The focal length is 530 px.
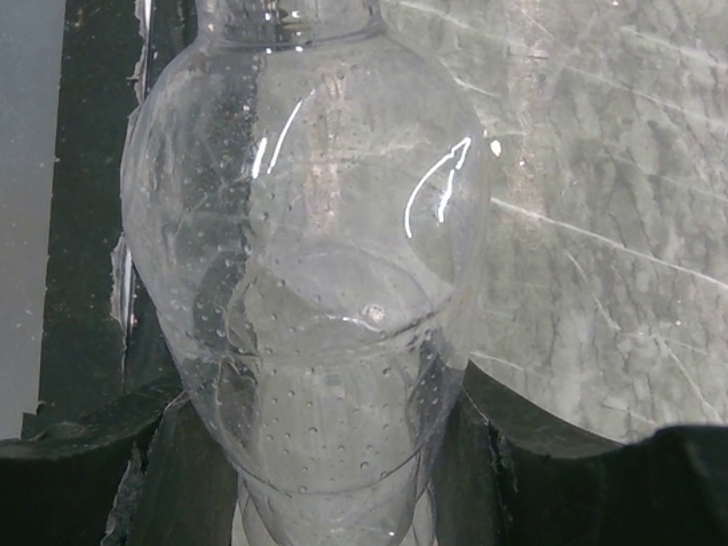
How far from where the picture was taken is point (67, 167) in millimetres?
301

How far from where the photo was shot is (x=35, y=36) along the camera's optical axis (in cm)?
31.2

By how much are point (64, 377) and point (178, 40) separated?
0.202 m

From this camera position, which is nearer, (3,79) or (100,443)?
(100,443)

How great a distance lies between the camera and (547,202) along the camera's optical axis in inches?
10.57

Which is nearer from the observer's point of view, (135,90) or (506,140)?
(506,140)

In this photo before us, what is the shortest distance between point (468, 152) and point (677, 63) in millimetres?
113

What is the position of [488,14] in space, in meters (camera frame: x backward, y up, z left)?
(-0.281, 0.138, -0.066)

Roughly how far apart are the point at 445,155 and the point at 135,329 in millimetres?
193

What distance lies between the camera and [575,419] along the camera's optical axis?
258 millimetres

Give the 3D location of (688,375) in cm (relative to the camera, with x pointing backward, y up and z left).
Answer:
(-25.3, -4.9, -15.6)

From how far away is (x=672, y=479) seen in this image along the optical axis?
0.032 metres

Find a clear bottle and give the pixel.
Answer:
(318, 290)

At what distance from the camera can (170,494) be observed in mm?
79

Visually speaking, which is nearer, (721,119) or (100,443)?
(100,443)

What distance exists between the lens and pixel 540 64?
0.275 metres

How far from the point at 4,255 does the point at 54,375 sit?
0.078 metres

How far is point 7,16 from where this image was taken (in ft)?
1.037
